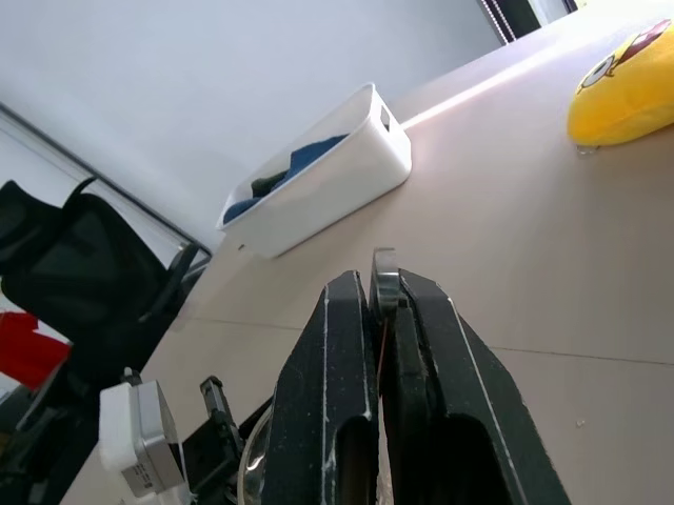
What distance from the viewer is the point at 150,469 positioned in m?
0.18

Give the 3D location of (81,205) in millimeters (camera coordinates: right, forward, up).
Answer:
(-657, 1087, 120)

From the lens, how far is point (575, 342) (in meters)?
0.24

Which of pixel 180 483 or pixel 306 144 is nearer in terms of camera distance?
pixel 180 483

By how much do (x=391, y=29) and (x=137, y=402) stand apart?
874 millimetres

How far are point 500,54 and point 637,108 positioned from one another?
277mm

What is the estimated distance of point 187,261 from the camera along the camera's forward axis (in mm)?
1067

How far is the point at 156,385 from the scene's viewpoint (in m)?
0.21

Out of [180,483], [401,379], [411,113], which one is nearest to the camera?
[401,379]

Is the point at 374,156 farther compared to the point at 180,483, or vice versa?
the point at 374,156

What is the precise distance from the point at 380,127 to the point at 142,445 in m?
0.37

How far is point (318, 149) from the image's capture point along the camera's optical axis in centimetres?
52.4

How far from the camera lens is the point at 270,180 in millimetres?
568

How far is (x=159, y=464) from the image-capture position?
0.18 metres

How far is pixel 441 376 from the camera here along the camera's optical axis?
6.1 centimetres

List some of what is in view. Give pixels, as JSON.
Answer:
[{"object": "black office chair", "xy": [84, 275]}]

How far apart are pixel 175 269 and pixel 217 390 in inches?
32.43

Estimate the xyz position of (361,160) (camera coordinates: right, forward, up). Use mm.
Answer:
(33, 454, 99)
